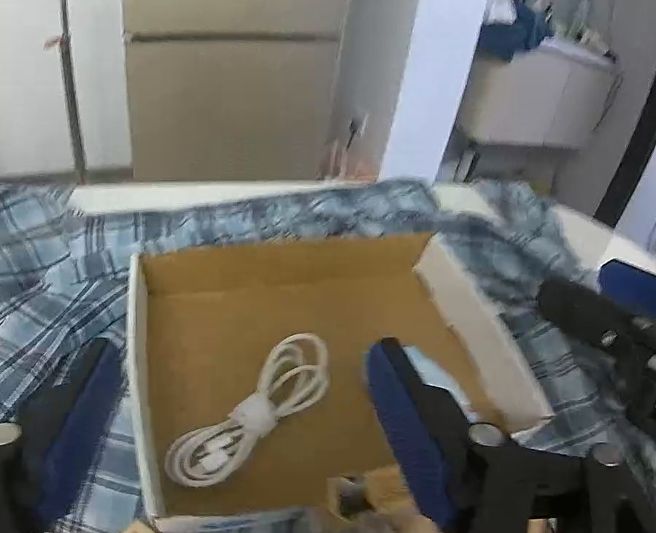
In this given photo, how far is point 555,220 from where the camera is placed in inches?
18.35

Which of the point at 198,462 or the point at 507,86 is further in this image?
the point at 507,86

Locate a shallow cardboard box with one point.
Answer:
[144,377]

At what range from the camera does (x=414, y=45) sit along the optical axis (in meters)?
1.16

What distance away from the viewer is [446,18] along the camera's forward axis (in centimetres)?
112.7

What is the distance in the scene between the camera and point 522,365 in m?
0.28

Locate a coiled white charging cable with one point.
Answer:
(253, 421)

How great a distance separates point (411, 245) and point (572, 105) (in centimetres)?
155.1

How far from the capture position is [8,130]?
1274mm

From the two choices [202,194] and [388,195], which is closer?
[202,194]

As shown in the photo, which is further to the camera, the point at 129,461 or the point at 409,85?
the point at 409,85

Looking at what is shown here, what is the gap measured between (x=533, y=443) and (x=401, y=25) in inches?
48.17

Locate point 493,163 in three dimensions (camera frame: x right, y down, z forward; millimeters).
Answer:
(859, -499, 2138)

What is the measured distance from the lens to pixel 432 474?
0.237 ft

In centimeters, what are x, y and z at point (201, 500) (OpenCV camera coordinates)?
(-6.3, 12.8, 21.2)

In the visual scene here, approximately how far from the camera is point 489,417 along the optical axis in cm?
29.3

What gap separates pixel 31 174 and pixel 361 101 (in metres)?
1.28

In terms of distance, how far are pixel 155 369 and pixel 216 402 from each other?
45 mm

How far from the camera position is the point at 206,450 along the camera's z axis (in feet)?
0.76
